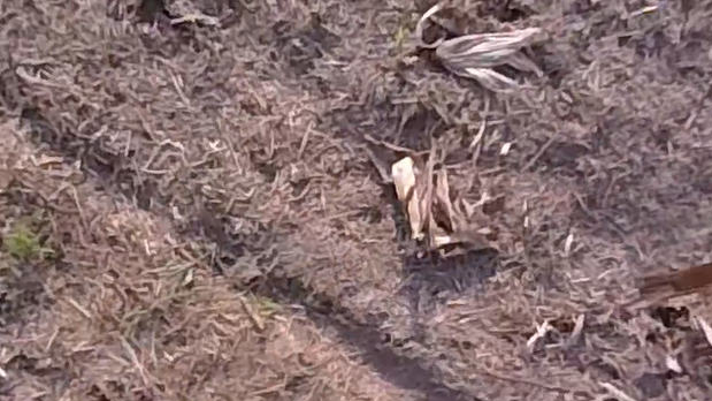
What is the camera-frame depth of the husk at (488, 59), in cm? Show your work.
Edge pixels: (433, 49), (542, 35)
Real size parallel to the image plane ≈ 19.2 cm
Size in the image = sqrt((542 - 433)^2 + (49 - 35)^2) = 110 px
Focal length ≈ 710 px
Distance from the camera = focal length * real size / size in the image = 710 * 19.2 / 110 = 123.9 cm
